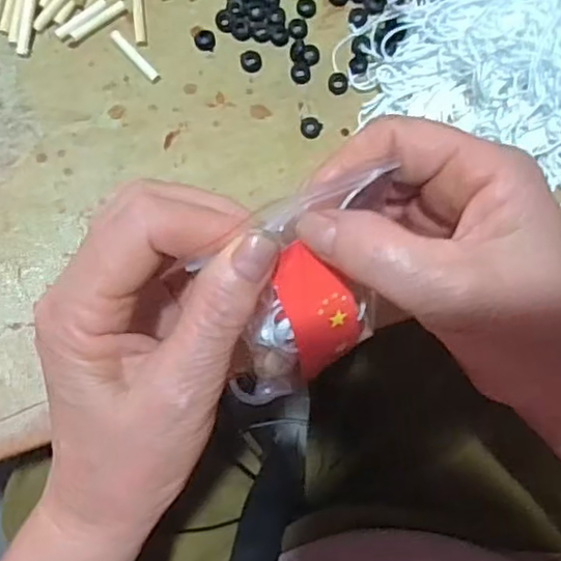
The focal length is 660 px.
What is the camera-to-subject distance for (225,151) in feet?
1.055

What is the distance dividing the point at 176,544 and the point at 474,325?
0.291 metres

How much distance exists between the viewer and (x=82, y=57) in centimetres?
32.1

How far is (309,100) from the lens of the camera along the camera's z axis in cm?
33.1

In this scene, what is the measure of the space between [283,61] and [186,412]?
198 mm

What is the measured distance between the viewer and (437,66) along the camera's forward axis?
0.321 m

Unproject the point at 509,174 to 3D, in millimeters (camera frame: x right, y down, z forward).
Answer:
(73, -34, 213)

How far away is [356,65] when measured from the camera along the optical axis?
334 mm

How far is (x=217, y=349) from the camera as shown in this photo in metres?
0.209

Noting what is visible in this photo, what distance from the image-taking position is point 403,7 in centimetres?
33.2

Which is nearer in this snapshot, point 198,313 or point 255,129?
point 198,313

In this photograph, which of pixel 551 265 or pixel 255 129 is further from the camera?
pixel 255 129

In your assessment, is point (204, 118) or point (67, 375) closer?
point (67, 375)

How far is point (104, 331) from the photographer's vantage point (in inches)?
8.28

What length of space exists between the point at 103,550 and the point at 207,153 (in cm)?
18.4

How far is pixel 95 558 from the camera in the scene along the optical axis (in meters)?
0.225

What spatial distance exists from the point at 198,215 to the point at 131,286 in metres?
0.031

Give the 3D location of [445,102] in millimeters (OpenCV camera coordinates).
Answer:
(80, -87, 325)

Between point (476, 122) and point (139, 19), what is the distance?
17.2 cm

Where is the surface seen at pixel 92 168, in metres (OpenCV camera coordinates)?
(-0.090, -0.053, 0.313)

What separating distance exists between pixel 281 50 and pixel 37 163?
0.132 m
